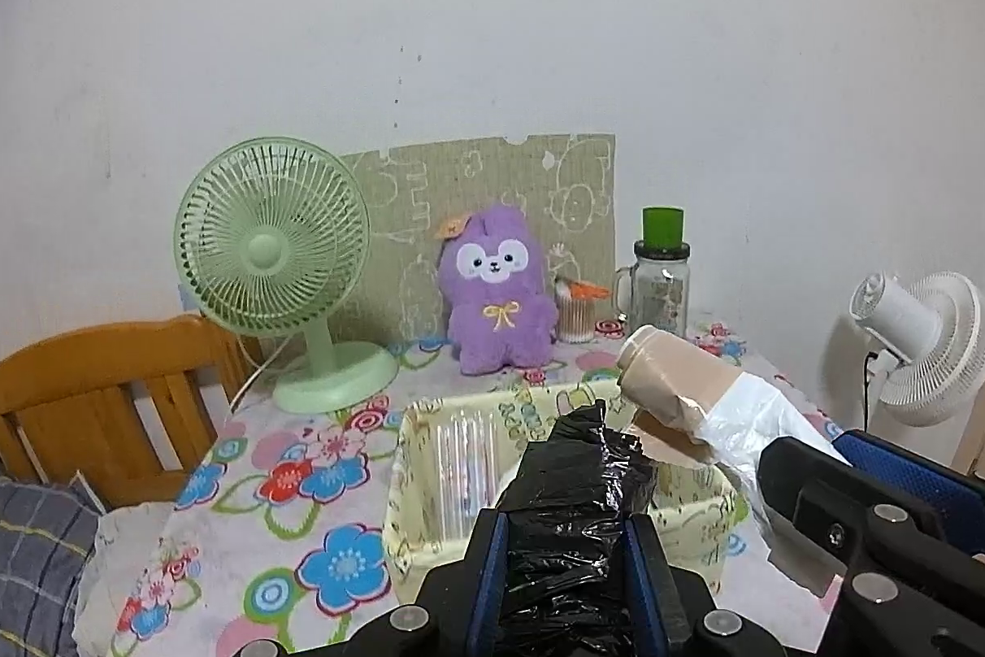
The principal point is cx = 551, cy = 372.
I need the 3D location of the green lid in the camera's coordinate frame (x right, y down, z forward). What is it in centimetres?
(12.8, -20.4, 57.9)

Hey, could you tell me where the green desk fan sits relative to the gripper camera? Give me x, y, z in centimetres, with the axes defined as x right, y down, z forward.
(-27.7, -13.8, 40.8)

quick one: x, y, z of the black plastic bag roll from the camera in centimetres? axes x right, y down, z forward.
(0.3, 3.7, 10.8)

Assuming the axes x right, y down, z forward, what is the location of the purple plush toy in centimetres relative to the camera?
(-7.8, -12.1, 59.4)

